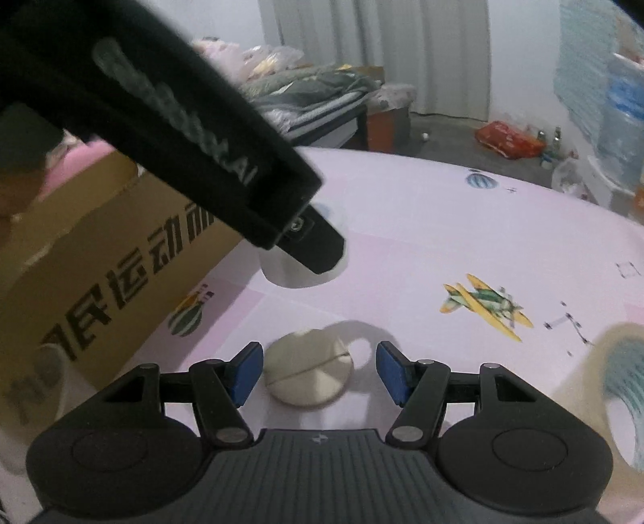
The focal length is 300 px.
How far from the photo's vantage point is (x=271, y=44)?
221.1cm

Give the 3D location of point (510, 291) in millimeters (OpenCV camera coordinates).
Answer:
(142, 12, 193)

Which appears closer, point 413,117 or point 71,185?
point 71,185

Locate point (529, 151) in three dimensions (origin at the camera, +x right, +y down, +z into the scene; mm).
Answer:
(1308, -775, 1433)

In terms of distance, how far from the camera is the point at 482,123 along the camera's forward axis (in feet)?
6.63

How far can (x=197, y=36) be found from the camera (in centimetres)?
196.1

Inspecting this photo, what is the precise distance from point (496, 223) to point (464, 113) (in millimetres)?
2563

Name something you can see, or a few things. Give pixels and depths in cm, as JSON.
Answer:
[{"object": "beige paper disc", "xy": [308, 372], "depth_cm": 16.7}]

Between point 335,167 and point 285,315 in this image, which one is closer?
point 285,315

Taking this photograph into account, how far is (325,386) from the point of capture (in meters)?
0.16

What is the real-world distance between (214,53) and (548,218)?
2.719ft

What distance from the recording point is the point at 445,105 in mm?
2163

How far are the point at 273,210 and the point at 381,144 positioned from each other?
1.51m

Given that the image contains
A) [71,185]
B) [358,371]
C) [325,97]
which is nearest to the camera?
[358,371]

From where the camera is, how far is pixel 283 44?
7.582 ft

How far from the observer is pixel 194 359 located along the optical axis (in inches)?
7.47

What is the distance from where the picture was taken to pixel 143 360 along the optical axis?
19.2 cm

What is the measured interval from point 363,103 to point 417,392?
1.11 metres
